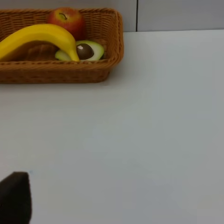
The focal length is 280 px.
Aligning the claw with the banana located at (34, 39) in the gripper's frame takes 16 cm to the left and 0 cm up.
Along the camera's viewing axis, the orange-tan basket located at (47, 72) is 48 cm out.
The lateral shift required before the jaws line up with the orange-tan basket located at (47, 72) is 13 cm to the left.
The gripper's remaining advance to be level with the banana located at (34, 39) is 41 cm.
